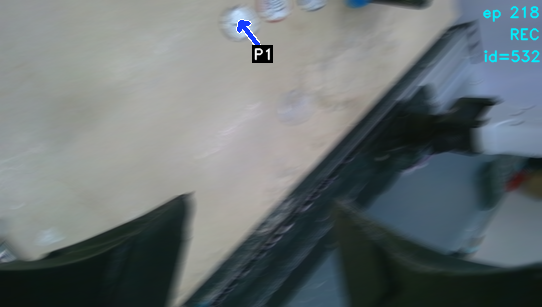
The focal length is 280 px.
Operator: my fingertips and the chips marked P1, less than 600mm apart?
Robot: yes
